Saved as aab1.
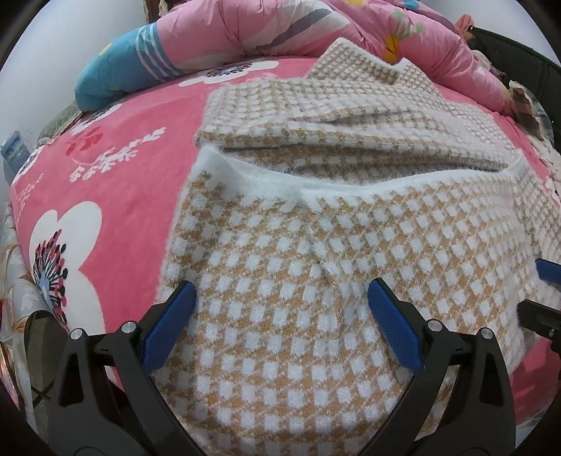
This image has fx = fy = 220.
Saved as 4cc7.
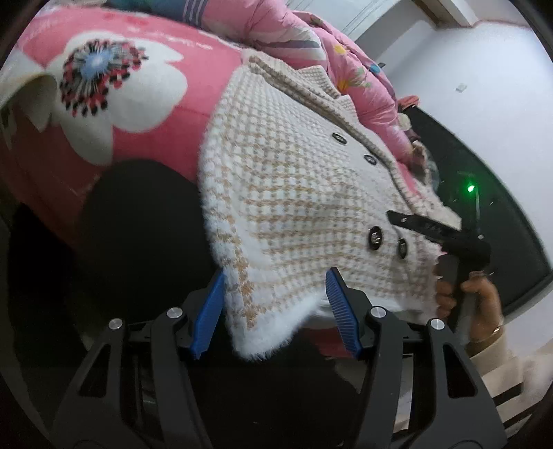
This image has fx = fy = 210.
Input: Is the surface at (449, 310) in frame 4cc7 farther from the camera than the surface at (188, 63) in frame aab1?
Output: nope
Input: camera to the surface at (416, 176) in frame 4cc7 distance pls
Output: 83.5 centimeters
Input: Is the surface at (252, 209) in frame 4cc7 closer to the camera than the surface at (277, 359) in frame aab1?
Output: nope
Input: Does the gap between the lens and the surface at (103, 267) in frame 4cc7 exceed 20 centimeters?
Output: nope
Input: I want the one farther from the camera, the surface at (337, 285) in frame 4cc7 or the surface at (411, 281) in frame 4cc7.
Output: the surface at (411, 281) in frame 4cc7
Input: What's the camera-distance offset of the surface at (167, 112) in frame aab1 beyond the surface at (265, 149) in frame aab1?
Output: 12.4 centimeters
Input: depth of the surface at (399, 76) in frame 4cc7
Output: 194.7 centimeters
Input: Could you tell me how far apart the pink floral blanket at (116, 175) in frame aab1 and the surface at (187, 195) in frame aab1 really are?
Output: 15.4 centimeters
